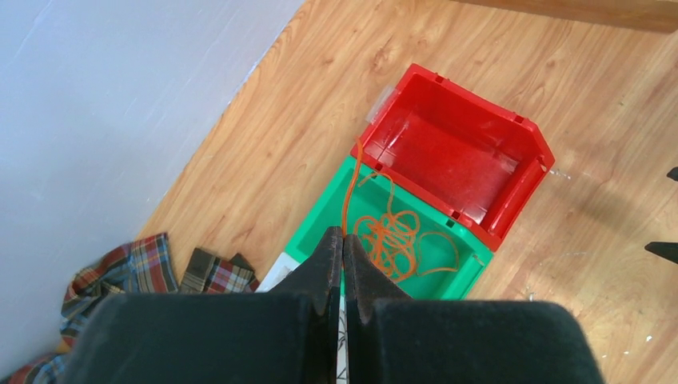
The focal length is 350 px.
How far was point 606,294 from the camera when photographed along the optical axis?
0.362 m

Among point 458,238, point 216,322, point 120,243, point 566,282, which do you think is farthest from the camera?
point 120,243

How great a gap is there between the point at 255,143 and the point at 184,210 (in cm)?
13.6

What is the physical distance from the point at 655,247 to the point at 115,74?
0.479m

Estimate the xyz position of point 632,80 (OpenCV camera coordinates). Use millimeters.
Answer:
(330, -132, 392)

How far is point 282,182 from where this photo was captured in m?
0.455

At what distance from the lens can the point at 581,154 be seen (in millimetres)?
390

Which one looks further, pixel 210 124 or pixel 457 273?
pixel 210 124

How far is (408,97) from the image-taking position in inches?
15.40

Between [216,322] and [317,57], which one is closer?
[216,322]

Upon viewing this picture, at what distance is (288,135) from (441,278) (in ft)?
0.872

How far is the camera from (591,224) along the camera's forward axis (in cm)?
37.6

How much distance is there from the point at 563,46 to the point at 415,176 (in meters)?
0.239

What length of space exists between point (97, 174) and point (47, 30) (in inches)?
6.19

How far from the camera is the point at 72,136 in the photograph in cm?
33.2

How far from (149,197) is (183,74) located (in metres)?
0.174

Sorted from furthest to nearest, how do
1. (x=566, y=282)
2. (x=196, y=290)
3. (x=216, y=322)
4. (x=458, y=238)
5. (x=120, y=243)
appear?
(x=120, y=243)
(x=196, y=290)
(x=566, y=282)
(x=458, y=238)
(x=216, y=322)

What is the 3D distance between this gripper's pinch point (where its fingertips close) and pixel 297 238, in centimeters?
21.3

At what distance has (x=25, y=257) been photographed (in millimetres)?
364

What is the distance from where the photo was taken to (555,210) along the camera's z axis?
385 mm

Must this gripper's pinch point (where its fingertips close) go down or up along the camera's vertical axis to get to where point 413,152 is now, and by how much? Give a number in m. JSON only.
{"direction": "up", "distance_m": 0.071}

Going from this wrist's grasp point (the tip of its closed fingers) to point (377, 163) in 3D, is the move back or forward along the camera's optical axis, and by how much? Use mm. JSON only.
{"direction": "forward", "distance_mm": 204}

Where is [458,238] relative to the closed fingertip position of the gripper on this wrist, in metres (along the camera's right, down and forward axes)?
(0.111, 0.023, 0.186)

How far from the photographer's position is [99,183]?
15.23 inches

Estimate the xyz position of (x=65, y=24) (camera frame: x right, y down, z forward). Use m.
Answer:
(-0.228, -0.139, 0.278)

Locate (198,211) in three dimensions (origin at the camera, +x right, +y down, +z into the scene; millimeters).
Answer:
(-200, 22, 471)

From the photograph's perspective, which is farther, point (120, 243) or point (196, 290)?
point (120, 243)
